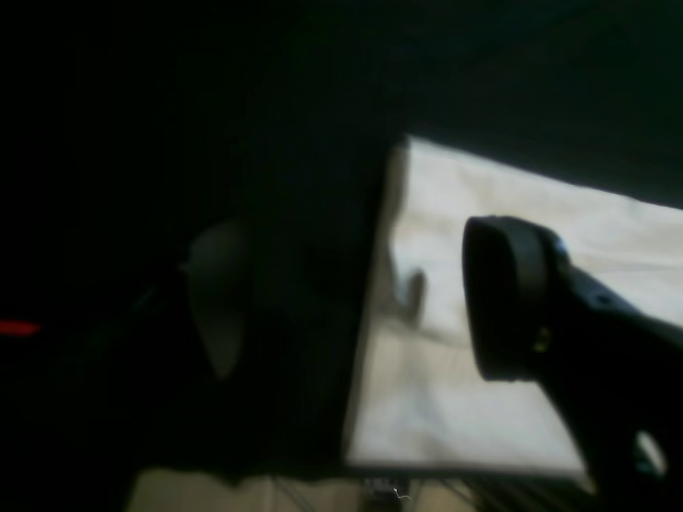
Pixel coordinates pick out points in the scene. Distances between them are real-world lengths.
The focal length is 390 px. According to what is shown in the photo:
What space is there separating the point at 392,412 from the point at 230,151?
0.177 meters

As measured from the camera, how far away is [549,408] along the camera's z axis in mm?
238

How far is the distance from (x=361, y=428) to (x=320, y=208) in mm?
129

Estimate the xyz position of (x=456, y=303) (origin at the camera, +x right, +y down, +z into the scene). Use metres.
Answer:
(0.072, 0.029, 0.236)

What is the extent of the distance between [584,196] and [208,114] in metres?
0.253

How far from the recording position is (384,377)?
223mm

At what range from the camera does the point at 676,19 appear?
0.295m

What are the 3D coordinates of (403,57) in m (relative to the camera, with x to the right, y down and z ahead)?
(0.041, -0.130, 0.253)

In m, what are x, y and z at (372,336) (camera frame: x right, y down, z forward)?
(0.018, 0.047, 0.225)

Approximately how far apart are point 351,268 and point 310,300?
30 mm

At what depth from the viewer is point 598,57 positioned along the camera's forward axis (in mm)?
279

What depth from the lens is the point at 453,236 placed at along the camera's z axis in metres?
0.242

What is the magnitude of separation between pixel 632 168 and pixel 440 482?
25.8cm

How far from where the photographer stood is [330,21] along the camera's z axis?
9.75 inches

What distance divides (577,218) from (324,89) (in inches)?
7.52

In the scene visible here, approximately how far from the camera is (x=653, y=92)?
0.929 feet

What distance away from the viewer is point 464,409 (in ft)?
0.749

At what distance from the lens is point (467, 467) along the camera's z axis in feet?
0.736
